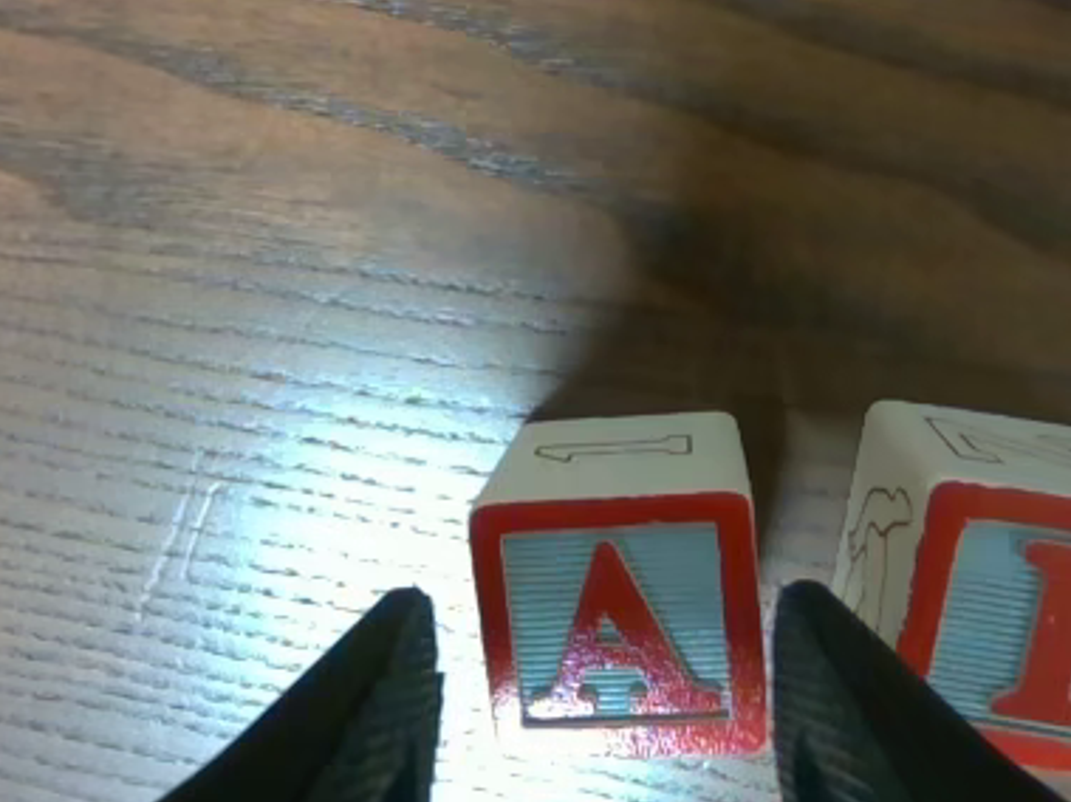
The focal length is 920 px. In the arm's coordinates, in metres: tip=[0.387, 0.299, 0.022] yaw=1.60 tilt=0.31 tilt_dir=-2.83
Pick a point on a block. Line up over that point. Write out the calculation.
Block: pixel (611, 518)
Where the gripper would land: (591, 657)
Error right in the picture ≈ 0.002 m
Error up in the picture ≈ 0.016 m
Picture right, in the arm's axes = (cos(yaw), sin(yaw)) = (cos(1.60), sin(1.60)) = (-0.029, 1.000)
Picture up, in the arm's axes = (-sin(yaw), cos(yaw)) = (-1.000, -0.029)
Move = error right * picture right + error up * picture up = 0.002 * (-0.029, 1.000) + 0.016 * (-1.000, -0.029) = (-0.016, 0.002) m
Goal = tip + move = (0.387, 0.299) + (-0.016, 0.002) = (0.371, 0.301) m
Length of the move = sqrt((-0.016)^2 + 0.002^2) = 0.016 m
Lined up already (within 0.02 m)? 0.016 < 0.02, so yes
